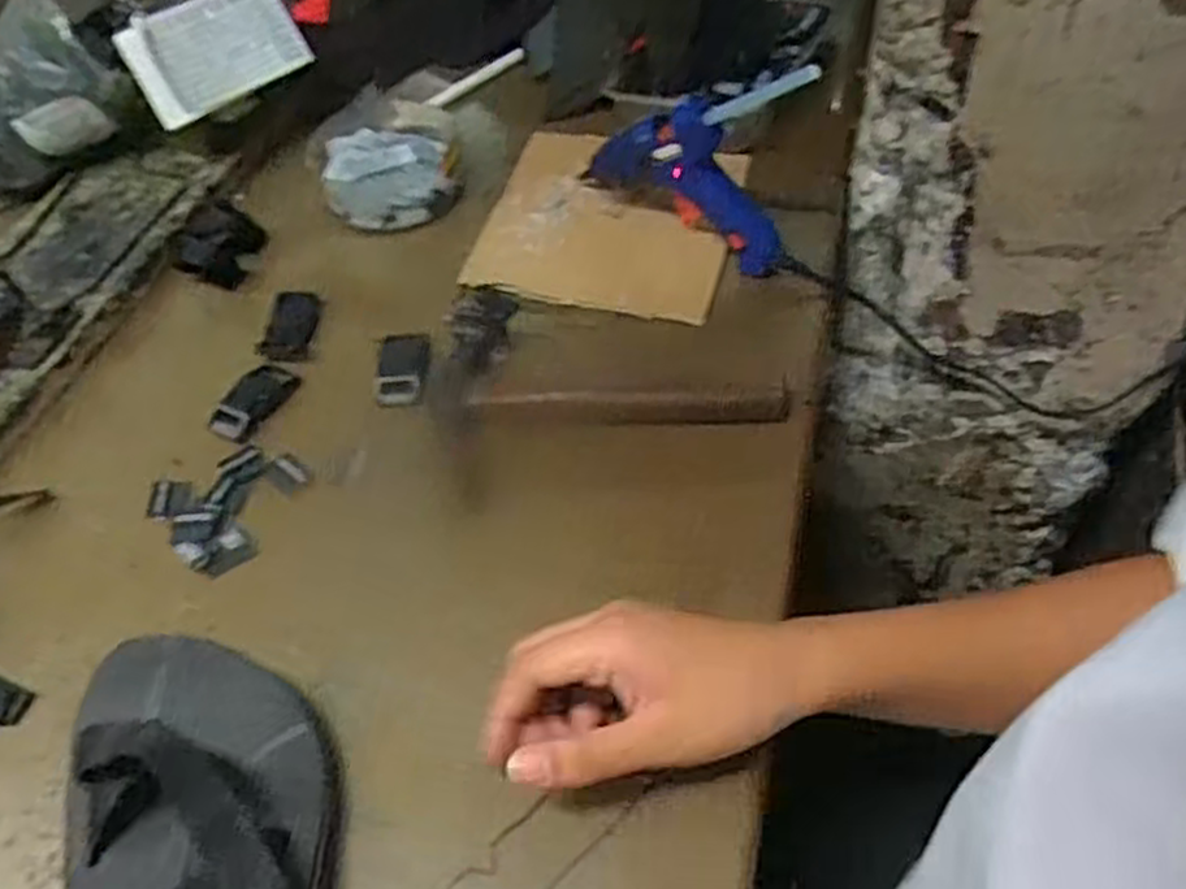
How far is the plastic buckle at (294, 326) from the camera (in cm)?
58.1
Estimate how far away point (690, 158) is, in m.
0.555
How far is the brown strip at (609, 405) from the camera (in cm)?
52.3
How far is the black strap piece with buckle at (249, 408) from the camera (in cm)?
55.1
